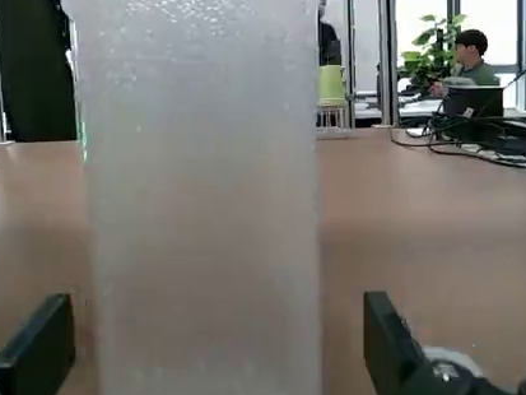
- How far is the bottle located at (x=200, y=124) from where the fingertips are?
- Approximately 7 centimetres
